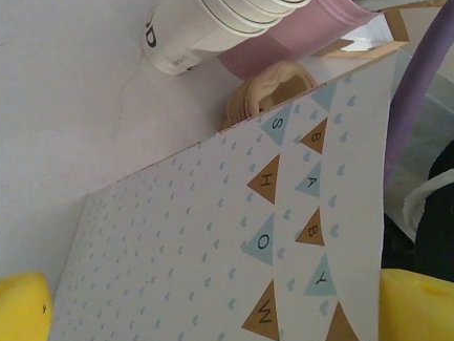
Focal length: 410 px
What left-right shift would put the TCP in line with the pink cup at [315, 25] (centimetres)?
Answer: right by 9.9
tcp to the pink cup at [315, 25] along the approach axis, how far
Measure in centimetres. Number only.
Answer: 31.7
